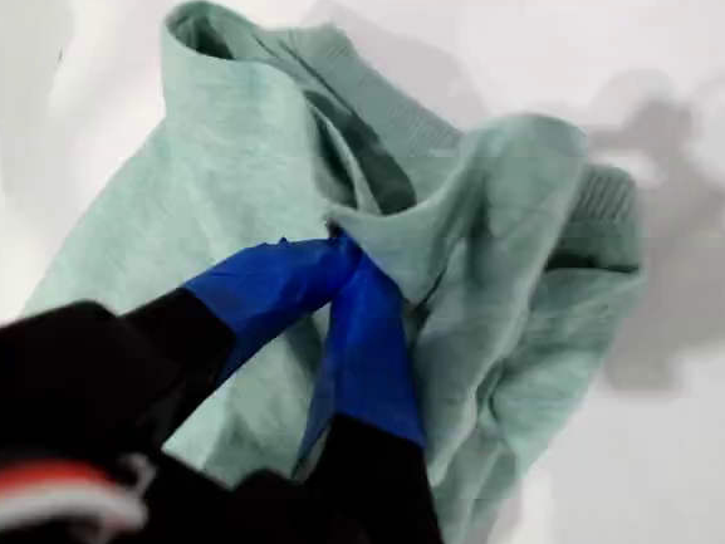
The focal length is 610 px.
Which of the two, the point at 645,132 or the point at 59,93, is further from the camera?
the point at 59,93

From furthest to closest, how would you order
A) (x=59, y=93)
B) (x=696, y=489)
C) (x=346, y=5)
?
(x=59, y=93), (x=346, y=5), (x=696, y=489)

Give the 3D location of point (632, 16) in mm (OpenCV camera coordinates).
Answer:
(78, -73, 182)

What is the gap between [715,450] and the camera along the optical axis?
0.156 metres

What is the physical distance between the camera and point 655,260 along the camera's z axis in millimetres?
169

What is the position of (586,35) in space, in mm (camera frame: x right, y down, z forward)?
(66, -70, 188)

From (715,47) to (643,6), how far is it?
24 millimetres

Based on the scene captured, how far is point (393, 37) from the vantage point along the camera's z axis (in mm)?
220

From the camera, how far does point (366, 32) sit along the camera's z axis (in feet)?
0.739

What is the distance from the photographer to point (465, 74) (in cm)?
20.4

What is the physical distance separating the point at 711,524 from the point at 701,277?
6.1cm

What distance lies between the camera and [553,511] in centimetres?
16.8

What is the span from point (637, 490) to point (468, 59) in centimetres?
13.8

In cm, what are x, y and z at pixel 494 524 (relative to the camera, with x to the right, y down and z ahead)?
(3.7, 7.0, 17.3)

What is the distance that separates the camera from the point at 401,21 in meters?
0.219

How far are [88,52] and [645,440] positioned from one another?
11.75 inches

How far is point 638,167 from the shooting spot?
0.175 m

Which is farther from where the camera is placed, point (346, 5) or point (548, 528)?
point (346, 5)

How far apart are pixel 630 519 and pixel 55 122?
1.011ft

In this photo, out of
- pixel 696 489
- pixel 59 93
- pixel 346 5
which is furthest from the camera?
pixel 59 93

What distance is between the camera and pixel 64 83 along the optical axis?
1.033ft

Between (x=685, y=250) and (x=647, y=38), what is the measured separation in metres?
0.062

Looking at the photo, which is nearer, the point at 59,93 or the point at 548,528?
the point at 548,528
